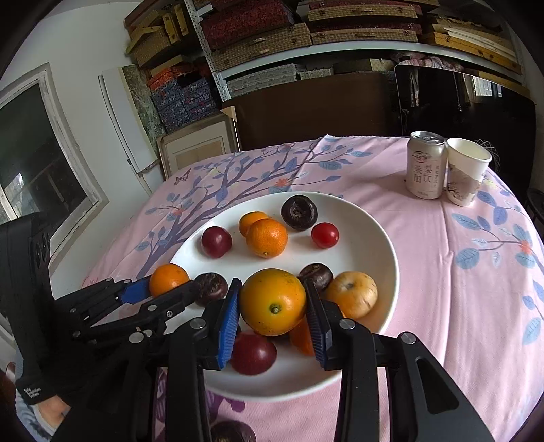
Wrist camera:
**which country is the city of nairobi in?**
kenya

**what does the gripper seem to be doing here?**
picking up a round orange fruit

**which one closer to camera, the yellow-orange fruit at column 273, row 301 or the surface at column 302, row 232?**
yellow-orange fruit at column 273, row 301

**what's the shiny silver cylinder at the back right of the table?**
a drink can

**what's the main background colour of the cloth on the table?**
pink

